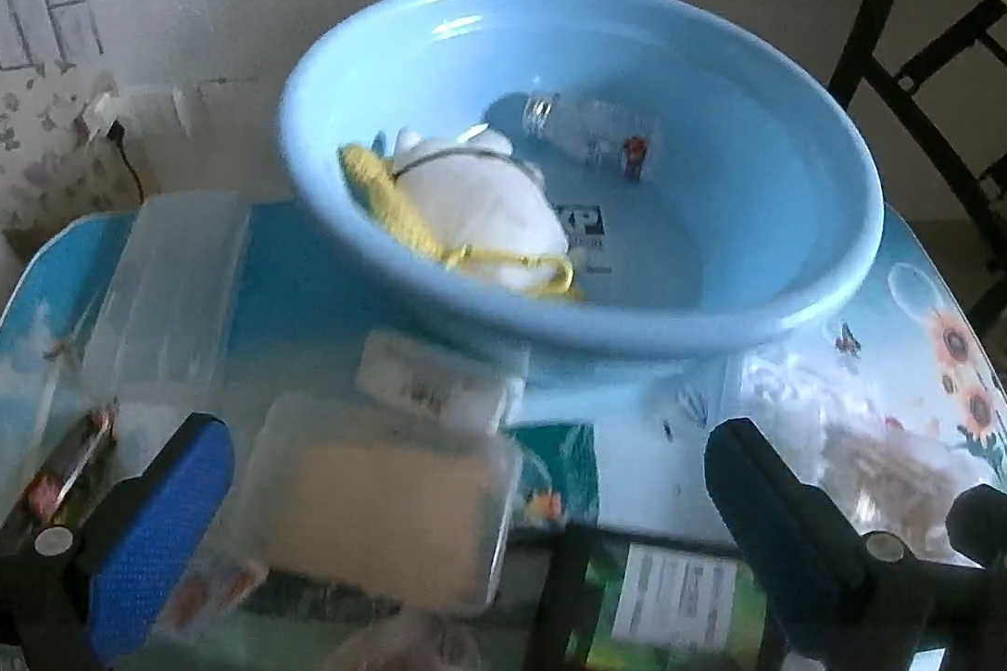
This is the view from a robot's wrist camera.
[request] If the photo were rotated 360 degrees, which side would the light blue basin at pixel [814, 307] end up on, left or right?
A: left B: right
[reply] B
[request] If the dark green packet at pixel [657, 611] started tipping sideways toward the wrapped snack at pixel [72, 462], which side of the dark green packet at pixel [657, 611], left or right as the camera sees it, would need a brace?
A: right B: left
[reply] B
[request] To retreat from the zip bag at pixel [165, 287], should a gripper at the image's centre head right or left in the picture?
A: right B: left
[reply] A
